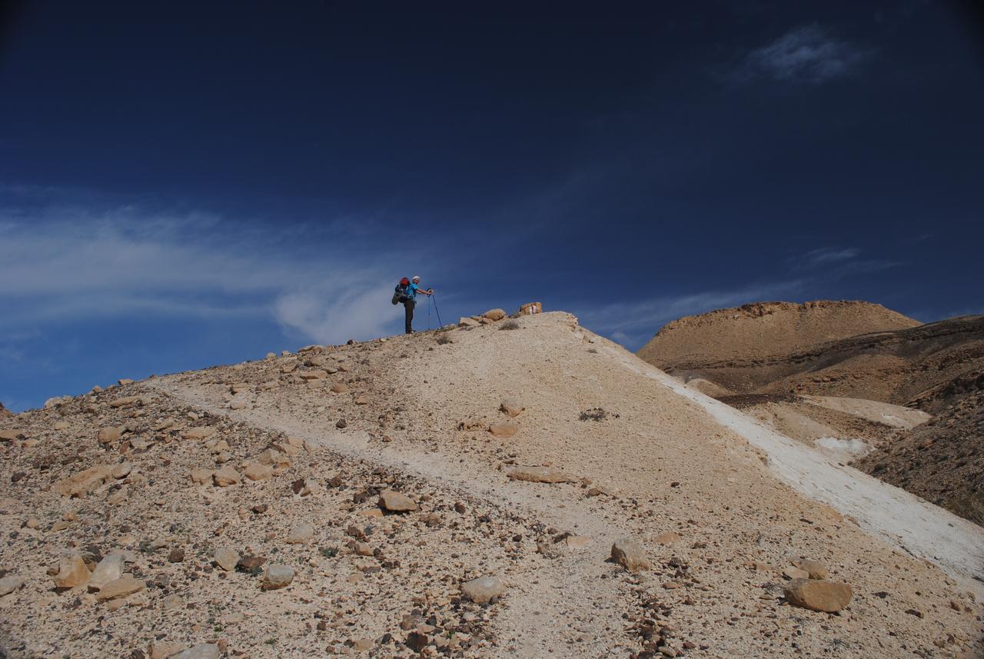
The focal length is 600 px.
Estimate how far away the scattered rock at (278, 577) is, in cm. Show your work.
Edge pixels: (262, 577), (294, 577)
Real size ≈ 34.6 cm
Size in the image = 294 − 262 = 32 px
Depth = focal length × real size / size in the image = 600 × 34.6 / 32 = 648.8 cm
